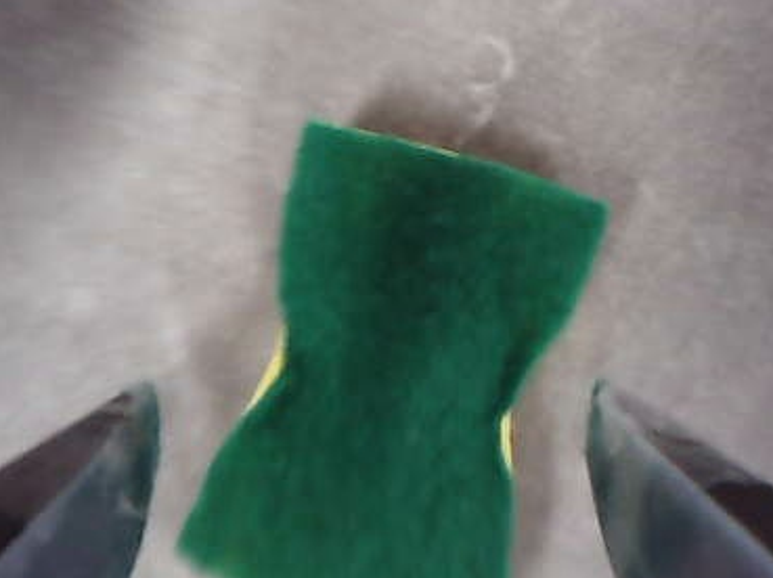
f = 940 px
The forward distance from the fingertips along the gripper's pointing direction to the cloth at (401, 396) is 58 mm.
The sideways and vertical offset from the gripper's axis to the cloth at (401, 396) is 6 mm right and 34 mm down.
